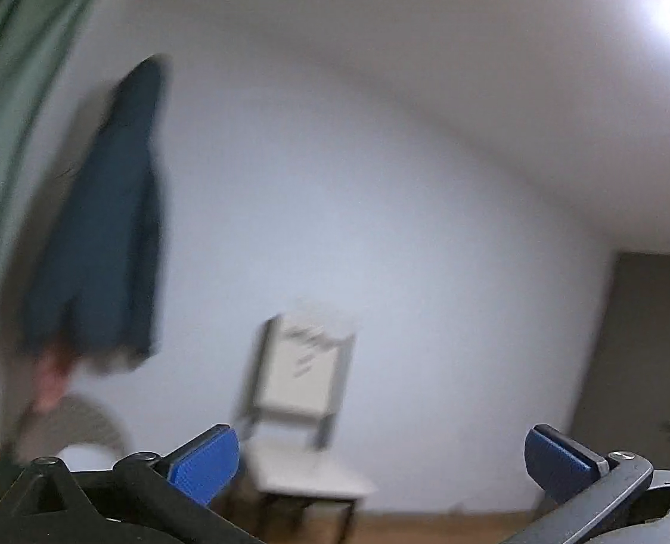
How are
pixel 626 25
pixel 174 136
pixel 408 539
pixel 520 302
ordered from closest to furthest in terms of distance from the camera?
pixel 626 25 → pixel 174 136 → pixel 408 539 → pixel 520 302

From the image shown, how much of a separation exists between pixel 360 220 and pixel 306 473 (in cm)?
104.8

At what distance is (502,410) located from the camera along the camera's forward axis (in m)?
2.252

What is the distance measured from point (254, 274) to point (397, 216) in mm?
686

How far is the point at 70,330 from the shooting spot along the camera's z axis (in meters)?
1.076

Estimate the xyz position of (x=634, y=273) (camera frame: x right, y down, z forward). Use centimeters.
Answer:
(200.3, -3.5, 252.2)

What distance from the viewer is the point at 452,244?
2.093 meters

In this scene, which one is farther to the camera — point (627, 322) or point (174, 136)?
point (627, 322)

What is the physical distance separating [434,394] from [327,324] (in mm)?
671

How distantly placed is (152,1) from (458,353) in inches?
84.89

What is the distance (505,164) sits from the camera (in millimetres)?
2227

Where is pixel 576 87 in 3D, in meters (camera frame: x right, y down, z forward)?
(0.943, -0.780, 1.506)

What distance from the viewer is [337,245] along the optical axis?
6.106 feet

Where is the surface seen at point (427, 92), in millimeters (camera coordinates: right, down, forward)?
(400, -830, 1899)

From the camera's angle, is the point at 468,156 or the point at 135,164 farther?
the point at 468,156

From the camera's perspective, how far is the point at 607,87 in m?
1.421

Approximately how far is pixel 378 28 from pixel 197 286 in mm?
1220

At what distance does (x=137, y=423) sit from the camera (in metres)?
1.563

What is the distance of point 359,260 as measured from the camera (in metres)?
1.900

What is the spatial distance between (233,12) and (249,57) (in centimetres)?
22.6

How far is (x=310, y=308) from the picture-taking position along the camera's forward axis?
1.820 m

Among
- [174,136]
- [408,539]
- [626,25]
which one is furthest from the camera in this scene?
[408,539]
